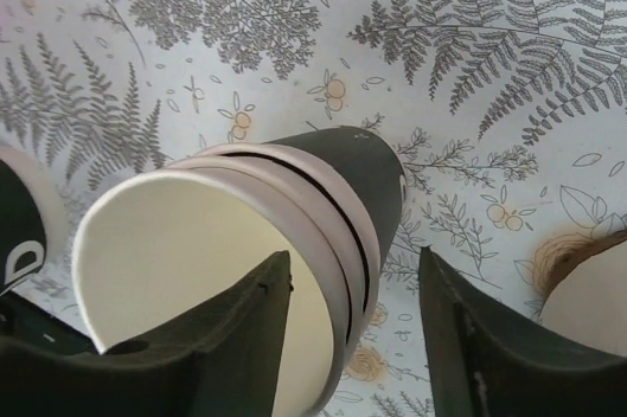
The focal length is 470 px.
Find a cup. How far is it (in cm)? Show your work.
Position in the image: (21, 212)
Edges: (23, 153), (23, 281)
Apparent size = 281 − 153 = 128 px
Real size ≈ 5.6 cm
Distance from the camera = focal length × real size / apparent size = 470 × 5.6 / 128 = 20.6 cm
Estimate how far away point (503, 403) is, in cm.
6.3
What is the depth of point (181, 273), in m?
0.17
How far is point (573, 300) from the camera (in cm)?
19.9
